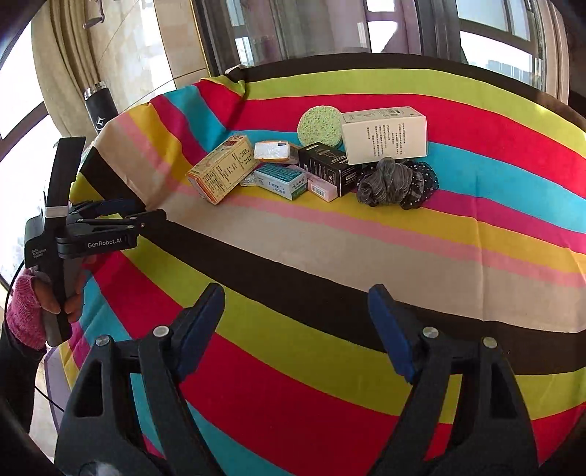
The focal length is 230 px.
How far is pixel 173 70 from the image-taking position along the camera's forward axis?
0.35 metres

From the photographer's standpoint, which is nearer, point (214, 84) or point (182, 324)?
point (182, 324)

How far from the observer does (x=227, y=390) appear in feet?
0.43

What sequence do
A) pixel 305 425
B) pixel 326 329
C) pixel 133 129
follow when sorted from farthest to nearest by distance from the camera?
1. pixel 133 129
2. pixel 326 329
3. pixel 305 425

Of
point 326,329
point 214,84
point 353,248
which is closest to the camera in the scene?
point 326,329

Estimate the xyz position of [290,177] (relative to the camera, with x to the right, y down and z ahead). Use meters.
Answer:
(-0.005, -0.071, 0.263)

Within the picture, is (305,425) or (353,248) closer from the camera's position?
(305,425)

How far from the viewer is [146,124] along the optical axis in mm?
278

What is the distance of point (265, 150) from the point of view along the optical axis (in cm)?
27.7

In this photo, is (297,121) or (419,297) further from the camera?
(297,121)

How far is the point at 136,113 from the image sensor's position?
0.836 ft

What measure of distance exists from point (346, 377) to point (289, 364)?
42 mm

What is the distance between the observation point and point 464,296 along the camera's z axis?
0.477 feet

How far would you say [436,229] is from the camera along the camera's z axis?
19.9cm

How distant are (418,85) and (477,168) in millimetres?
128

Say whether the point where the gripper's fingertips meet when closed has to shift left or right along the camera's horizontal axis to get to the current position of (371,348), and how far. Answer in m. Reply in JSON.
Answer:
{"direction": "right", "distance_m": 0.053}

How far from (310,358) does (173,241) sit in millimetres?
220

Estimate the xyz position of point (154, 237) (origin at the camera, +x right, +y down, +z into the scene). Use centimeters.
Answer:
(-20.1, 0.2, 27.5)

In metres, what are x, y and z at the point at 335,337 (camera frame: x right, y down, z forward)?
(0.029, 0.074, 0.151)

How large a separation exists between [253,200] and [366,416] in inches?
10.47

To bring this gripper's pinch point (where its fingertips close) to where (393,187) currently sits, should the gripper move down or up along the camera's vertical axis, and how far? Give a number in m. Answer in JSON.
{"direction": "up", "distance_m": 0.085}

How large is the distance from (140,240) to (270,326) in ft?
0.81

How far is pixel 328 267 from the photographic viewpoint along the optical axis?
19.7 cm

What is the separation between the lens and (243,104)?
14.66 inches

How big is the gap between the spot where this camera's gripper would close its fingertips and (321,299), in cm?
5.3

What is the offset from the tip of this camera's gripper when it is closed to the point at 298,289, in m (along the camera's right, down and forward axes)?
(0.001, 0.009, 0.057)

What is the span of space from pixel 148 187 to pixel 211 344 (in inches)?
11.51
